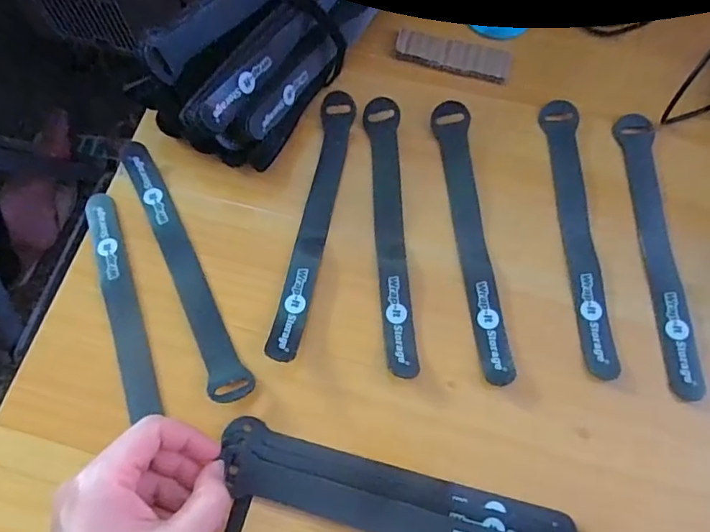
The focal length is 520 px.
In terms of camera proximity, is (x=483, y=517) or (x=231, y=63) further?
(x=231, y=63)

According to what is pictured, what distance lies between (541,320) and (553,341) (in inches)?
0.57

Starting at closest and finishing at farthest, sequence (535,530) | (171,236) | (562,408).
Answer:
(535,530)
(562,408)
(171,236)

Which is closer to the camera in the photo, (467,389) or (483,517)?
(483,517)

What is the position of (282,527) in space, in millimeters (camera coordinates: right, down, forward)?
(-40, 145, 289)

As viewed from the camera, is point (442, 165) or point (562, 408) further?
point (442, 165)

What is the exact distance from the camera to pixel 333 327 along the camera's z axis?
1.086ft

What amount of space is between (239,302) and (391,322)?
0.327ft

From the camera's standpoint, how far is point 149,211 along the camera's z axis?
1.187ft

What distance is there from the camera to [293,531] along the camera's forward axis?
28.9 cm

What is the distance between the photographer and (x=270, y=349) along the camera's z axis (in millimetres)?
310

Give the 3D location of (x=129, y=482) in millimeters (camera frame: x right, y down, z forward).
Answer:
(-107, 103, 248)

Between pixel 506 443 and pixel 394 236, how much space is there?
0.15 m

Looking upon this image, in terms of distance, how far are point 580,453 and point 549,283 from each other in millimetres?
106

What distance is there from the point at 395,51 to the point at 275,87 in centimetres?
12.1

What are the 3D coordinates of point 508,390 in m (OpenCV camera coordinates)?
(0.093, 0.075, 0.317)

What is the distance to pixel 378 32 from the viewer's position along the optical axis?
0.43 metres

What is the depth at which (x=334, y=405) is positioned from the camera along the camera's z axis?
31.1 centimetres

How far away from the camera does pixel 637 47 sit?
0.45m

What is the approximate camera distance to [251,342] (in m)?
0.33

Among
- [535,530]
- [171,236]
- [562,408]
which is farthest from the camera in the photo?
[171,236]

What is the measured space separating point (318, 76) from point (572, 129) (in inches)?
7.69

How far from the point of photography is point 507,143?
0.39 metres
